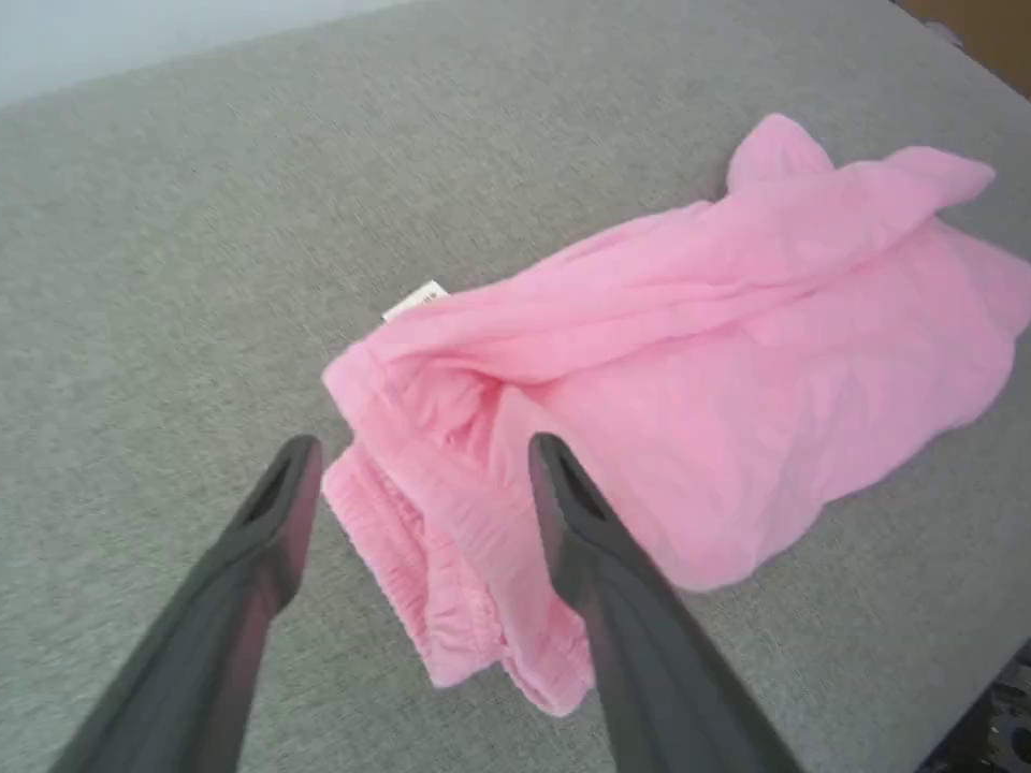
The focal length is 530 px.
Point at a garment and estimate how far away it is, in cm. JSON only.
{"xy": [752, 341], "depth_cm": 21.1}
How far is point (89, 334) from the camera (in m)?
0.199
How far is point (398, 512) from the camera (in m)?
0.164
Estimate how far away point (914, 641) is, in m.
0.205
